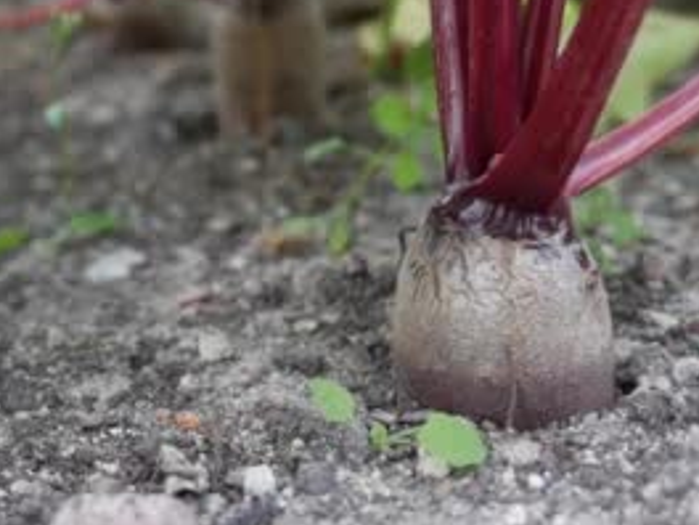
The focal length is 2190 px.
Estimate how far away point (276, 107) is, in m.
0.770
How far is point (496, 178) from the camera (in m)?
0.531
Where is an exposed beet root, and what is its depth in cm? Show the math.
Position in the image: (501, 322)
Edges: (403, 263), (612, 388)
Apparent size = sqrt((612 - 403)^2 + (388 - 263)^2) = 244 px
Physical size ≈ 5.9 cm
Distance = focal length * physical size / apparent size = 2190 * 5.9 / 244 = 53.0 cm
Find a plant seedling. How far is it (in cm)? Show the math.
Position in the image: (422, 436)
Edges: (308, 393), (485, 457)
Apparent size = sqrt((485 - 308)^2 + (457 - 393)^2) = 188 px
Physical size ≈ 4.4 cm
Distance = focal length * physical size / apparent size = 2190 * 4.4 / 188 = 51.3 cm
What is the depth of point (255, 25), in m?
0.749
